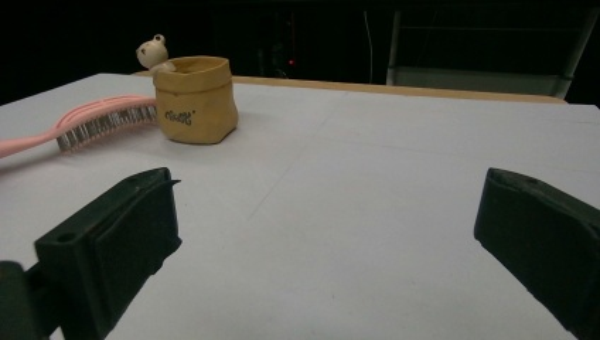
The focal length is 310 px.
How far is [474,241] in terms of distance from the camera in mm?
193

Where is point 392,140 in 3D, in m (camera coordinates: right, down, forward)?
(0.094, -0.029, 0.308)

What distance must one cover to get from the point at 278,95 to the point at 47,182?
0.932 feet

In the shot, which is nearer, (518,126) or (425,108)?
(518,126)

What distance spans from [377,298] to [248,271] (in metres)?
0.075

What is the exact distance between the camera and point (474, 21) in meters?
1.421

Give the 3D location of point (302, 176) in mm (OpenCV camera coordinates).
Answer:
(2, 6, 265)

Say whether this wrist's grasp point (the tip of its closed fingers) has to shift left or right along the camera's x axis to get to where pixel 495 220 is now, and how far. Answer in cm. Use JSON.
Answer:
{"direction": "right", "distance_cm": 4.5}

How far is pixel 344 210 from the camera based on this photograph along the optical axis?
0.739 feet

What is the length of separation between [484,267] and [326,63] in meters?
1.760

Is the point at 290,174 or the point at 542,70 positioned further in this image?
the point at 542,70

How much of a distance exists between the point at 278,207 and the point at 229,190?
4.8 cm

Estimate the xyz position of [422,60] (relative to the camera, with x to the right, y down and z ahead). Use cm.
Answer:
(63.7, -56.7, 158.5)

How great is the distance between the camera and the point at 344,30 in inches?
63.48

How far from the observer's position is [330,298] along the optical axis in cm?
16.6

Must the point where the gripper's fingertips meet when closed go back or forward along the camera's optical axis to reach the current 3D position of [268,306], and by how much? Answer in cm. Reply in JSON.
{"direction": "forward", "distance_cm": 5.1}

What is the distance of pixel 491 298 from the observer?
0.160 m

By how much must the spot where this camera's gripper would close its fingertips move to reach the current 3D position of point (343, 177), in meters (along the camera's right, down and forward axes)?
(0.028, 0.000, 0.147)

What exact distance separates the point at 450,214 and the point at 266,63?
6.210ft

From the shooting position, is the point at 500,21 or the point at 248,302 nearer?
the point at 248,302

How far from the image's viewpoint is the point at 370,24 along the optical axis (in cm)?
157.8

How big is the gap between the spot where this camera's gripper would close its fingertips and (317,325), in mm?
83

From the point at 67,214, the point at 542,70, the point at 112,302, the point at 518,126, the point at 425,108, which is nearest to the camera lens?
the point at 112,302

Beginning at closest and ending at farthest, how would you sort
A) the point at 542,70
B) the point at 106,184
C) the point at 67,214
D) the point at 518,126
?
the point at 67,214 < the point at 106,184 < the point at 518,126 < the point at 542,70

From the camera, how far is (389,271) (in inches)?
7.02

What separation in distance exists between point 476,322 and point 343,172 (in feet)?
0.479

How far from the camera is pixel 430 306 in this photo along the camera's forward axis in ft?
0.520
